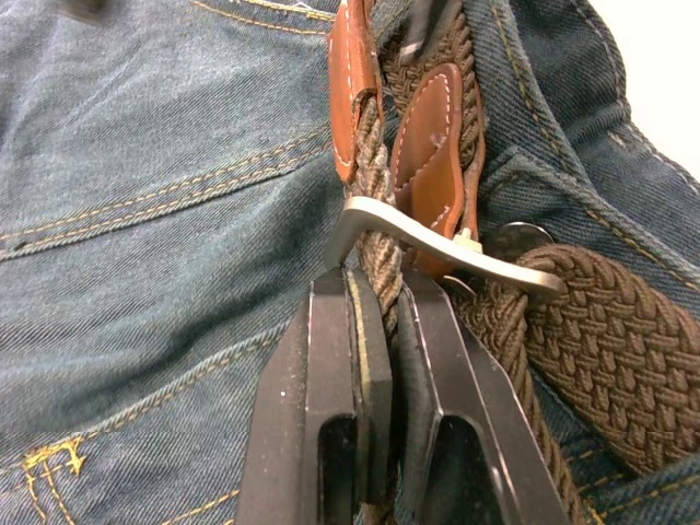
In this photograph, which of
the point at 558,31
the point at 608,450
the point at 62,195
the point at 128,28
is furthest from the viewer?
the point at 128,28

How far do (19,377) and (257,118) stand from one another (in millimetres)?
115

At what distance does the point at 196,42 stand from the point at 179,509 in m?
0.172

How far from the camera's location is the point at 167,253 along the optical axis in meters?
0.144

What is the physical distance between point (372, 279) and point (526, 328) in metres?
0.035

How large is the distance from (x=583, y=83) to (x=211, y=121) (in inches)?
4.96

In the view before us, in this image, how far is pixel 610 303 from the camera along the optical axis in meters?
0.081

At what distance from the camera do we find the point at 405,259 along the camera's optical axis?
0.281 feet

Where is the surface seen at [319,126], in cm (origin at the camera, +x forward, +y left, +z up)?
(15.0, 1.0, 4.7)

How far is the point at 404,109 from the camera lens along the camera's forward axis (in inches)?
4.53

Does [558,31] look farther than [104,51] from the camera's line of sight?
No

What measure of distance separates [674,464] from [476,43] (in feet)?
0.321

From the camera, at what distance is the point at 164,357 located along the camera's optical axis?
0.127m

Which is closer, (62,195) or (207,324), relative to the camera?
(207,324)

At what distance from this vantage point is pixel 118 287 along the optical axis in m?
0.142

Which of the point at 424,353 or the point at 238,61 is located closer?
the point at 424,353

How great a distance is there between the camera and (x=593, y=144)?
122 millimetres

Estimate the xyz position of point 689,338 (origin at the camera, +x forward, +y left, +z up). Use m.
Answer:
(0.076, -0.061, -0.014)

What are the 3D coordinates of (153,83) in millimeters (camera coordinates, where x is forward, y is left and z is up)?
(175, 79, 72)

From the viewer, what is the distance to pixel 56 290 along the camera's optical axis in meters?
0.145

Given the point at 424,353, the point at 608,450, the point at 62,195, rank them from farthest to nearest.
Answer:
the point at 62,195 → the point at 608,450 → the point at 424,353

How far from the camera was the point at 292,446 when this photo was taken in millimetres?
56

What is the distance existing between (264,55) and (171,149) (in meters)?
0.052
